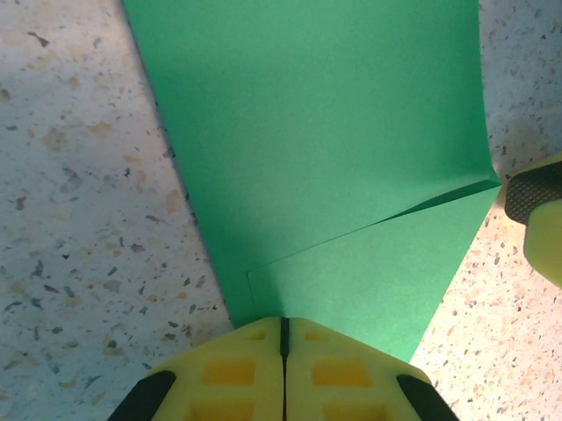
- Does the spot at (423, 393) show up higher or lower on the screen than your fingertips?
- Lower
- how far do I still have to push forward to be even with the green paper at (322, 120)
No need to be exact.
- About 2 cm
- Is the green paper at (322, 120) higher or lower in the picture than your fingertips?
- Higher
